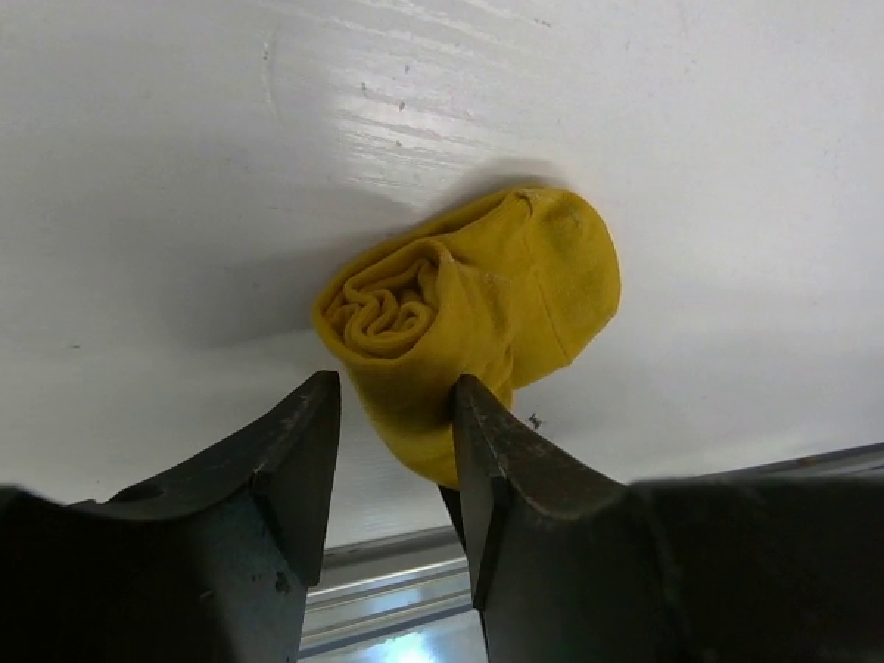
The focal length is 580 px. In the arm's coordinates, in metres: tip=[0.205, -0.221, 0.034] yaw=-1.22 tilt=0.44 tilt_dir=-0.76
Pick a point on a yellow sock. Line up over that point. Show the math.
Yellow sock: at (495, 290)
Where the gripper would land: (394, 383)
Offset right in the image: about 0.035 m
Offset up in the image: about 0.013 m
Image right, in the arm's axes = (cos(yaw), sin(yaw)) = (cos(-1.22), sin(-1.22)) = (0.344, -0.939)
Image up, in the arm's axes = (-sin(yaw), cos(yaw)) = (0.939, 0.344)
Move = offset right * image right + offset up * image up = 0.035 * (0.344, -0.939) + 0.013 * (0.939, 0.344) = (0.024, -0.028) m
Goal = tip + move = (0.205, -0.221) + (0.024, -0.028) = (0.229, -0.249) m
Distance to move = sqrt(0.024^2 + (-0.028)^2) = 0.037 m
Lined up to begin with (within 0.02 m)? 0.037 >= 0.02, so no
